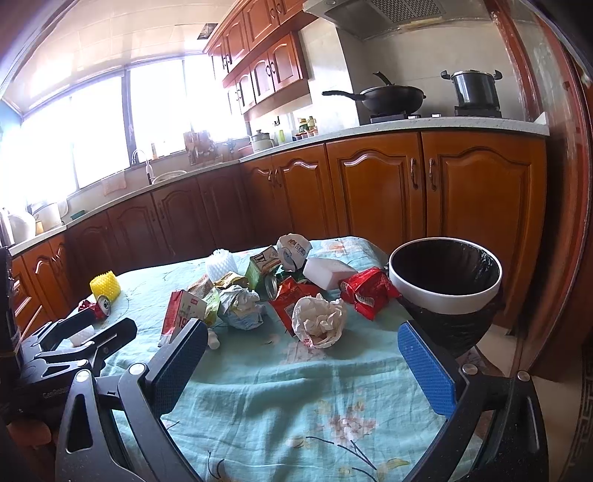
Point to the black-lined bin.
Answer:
(445, 293)

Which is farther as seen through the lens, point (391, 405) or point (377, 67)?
point (377, 67)

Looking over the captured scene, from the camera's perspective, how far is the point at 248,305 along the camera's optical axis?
29.3 centimetres

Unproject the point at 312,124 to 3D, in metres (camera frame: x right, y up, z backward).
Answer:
(0.084, 0.999, -1.548)

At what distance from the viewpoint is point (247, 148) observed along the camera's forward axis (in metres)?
1.837

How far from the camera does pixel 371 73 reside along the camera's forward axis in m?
1.034

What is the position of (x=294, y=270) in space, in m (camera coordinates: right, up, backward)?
(-0.011, -0.025, -0.366)

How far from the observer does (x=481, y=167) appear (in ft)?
1.671

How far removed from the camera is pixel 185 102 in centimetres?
171.2

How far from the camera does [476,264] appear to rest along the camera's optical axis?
1.121 ft

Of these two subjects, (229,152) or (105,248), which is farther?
(229,152)

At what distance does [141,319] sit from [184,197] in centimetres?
127.6

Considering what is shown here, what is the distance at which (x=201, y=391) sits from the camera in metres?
0.206

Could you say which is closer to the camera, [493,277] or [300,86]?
[493,277]

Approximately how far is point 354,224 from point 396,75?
0.991m

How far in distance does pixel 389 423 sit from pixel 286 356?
0.470 feet

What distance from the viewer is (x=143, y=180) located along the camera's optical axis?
152.1cm

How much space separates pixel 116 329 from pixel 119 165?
2.188 meters
